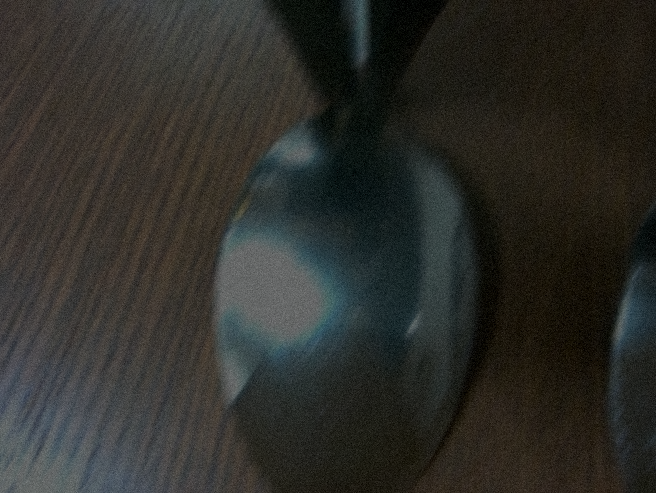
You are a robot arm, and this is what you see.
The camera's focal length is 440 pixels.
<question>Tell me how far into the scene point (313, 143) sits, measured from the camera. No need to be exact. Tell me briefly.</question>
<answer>About 0.08 m.</answer>
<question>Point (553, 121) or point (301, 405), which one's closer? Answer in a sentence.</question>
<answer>Point (301, 405) is the nearer one.</answer>
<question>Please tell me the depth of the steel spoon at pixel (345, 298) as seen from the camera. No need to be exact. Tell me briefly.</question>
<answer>About 0.07 m.</answer>
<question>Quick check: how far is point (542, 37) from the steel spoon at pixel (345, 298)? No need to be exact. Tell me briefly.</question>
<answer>roughly 0.08 m</answer>
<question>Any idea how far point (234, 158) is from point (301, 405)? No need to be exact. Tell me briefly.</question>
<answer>Looks like 0.05 m.</answer>
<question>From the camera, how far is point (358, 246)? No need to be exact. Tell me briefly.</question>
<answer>Somewhere near 0.08 m.</answer>
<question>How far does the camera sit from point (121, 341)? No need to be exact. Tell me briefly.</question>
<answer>Roughly 0.08 m from the viewpoint.</answer>
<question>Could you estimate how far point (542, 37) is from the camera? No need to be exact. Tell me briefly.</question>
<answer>About 0.10 m from the camera.</answer>
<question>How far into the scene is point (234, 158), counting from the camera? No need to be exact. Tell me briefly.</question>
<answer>Roughly 0.09 m from the viewpoint.</answer>
